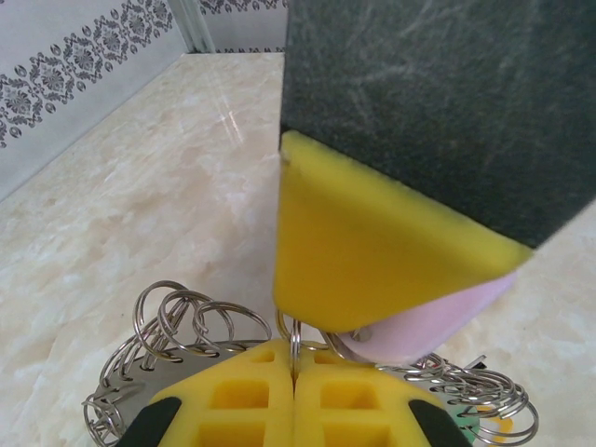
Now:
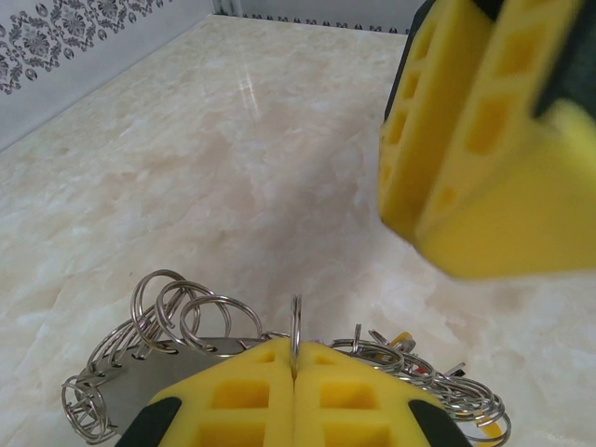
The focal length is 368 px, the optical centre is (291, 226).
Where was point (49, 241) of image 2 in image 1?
[42, 292]
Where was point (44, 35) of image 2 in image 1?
[25, 94]
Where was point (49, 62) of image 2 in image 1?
[32, 119]
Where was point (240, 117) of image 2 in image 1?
[218, 149]
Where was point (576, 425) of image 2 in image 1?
[567, 416]
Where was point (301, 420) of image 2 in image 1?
on the gripper
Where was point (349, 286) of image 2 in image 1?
hidden
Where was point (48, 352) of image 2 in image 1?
[45, 403]
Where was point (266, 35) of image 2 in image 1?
[238, 68]
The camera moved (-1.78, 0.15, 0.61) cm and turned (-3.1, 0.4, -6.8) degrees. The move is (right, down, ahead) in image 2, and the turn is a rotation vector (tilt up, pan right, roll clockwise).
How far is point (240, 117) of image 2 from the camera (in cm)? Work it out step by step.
Same point in image 1: (218, 149)
Lens distortion: small
Without the rotation = (218, 149) rotated by (3.1, -0.4, 6.8) degrees = (225, 119)
Shift in x = 225 - 240 = -15 px
Pixels from centre = 225 - 291 = -66 px
Depth = (focal length · move right - pixels from centre · move ahead) / shift = (368 · (-1.78) - (-66) · 0.61) / (-15) = (-655.04 - (-40.26)) / (-15) = -614.78 / (-15) = 41.0 cm
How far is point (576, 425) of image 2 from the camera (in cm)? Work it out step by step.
Same point in image 1: (567, 416)
Lens distortion: small
Without the rotation = (567, 416) rotated by (3.1, -0.4, 6.8) degrees = (533, 420)
Shift in x = 533 - 576 = -43 px
Pixels from centre = 533 - 291 = 242 px
Depth = (focal length · move right - pixels from centre · move ahead) / shift = (368 · (-1.78) - 242 · 0.61) / (-43) = (-655.04 - 147.62) / (-43) = -802.66 / (-43) = 18.7 cm
